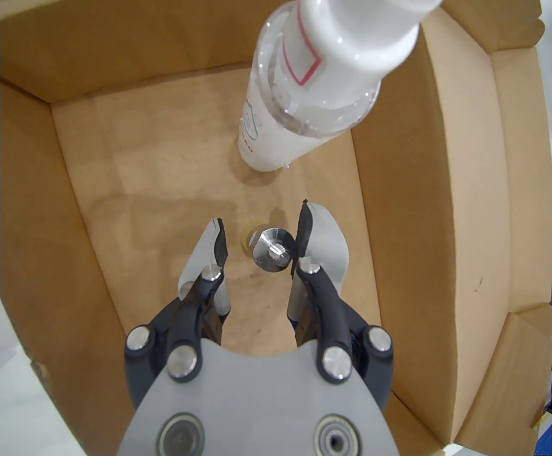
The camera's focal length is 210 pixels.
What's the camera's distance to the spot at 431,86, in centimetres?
9.8 centimetres

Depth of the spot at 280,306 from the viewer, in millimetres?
167 millimetres

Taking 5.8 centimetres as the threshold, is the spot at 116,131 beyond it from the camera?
yes

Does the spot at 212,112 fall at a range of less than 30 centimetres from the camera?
yes

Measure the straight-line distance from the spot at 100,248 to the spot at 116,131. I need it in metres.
0.080 metres

